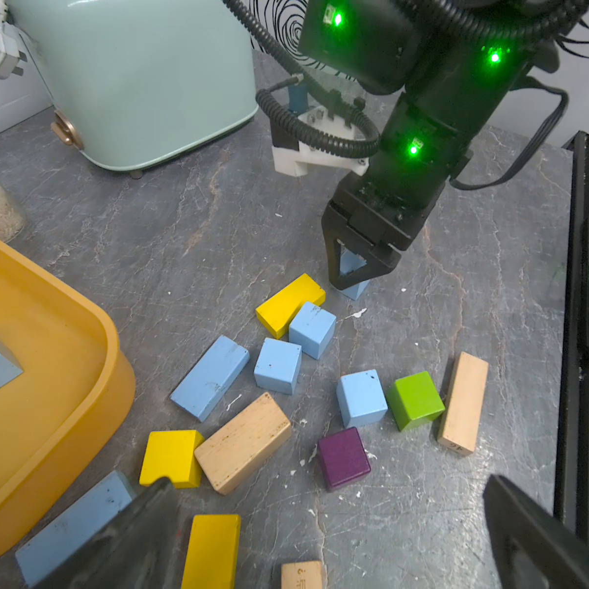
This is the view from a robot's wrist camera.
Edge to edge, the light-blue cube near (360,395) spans 34 millimetres.
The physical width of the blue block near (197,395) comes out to 32 millimetres.
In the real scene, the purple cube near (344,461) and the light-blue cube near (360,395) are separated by 44 millimetres, point to point.
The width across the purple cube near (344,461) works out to 31 millimetres.
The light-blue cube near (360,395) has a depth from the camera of 244 millimetres.
